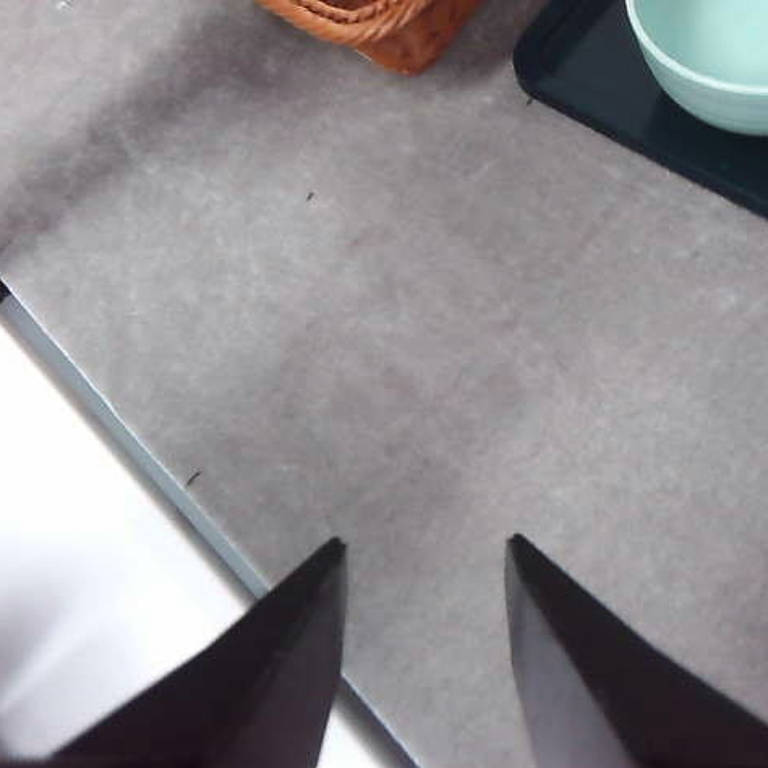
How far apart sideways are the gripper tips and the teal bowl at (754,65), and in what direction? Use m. I'd say 0.146 m to the right.
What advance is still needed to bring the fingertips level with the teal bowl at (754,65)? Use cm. 25.1 cm more.
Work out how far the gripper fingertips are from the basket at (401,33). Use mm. The gap is 303 mm.
